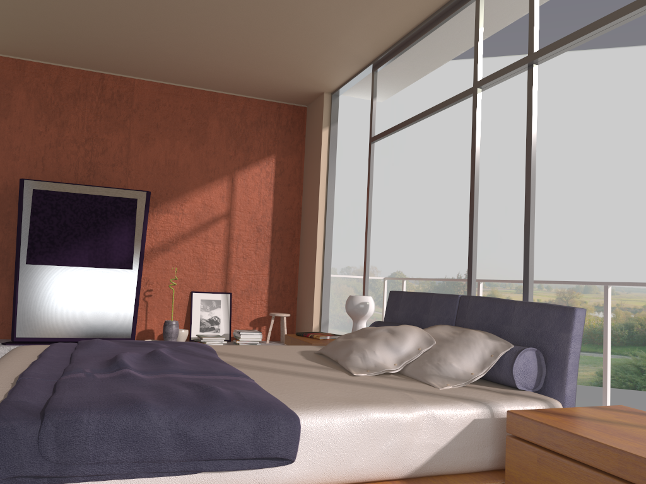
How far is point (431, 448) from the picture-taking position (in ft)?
6.55

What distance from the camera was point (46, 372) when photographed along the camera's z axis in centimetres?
222

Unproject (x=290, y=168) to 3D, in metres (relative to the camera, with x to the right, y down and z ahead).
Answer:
(-0.39, -0.89, 6.80)

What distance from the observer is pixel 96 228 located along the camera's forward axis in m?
5.58

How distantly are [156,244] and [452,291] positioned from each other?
57.9ft

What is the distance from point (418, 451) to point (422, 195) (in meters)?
21.5

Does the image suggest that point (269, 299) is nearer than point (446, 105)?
No

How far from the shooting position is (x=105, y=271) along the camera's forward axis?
5.57 metres

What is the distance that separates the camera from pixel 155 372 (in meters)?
2.23

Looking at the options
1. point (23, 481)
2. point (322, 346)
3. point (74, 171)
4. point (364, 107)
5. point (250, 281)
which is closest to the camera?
point (23, 481)

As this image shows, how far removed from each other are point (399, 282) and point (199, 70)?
17.9 meters

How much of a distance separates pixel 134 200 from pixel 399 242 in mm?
18092

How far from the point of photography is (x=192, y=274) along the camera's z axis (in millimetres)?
6313

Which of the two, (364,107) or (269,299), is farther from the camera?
(364,107)

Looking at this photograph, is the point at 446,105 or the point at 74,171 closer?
the point at 446,105

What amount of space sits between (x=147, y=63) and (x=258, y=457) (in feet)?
16.5

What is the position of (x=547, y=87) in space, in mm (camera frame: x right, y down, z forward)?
(8734, -6031, 21786)

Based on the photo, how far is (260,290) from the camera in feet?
21.6

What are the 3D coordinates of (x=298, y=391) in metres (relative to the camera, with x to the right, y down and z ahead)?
(-0.09, 0.57, 2.14)

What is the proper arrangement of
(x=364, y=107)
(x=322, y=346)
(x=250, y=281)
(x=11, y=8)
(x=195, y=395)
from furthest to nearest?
1. (x=364, y=107)
2. (x=250, y=281)
3. (x=11, y=8)
4. (x=322, y=346)
5. (x=195, y=395)

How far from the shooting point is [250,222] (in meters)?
6.59

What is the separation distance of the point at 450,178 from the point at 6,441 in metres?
22.2

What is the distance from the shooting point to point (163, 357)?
8.28 ft
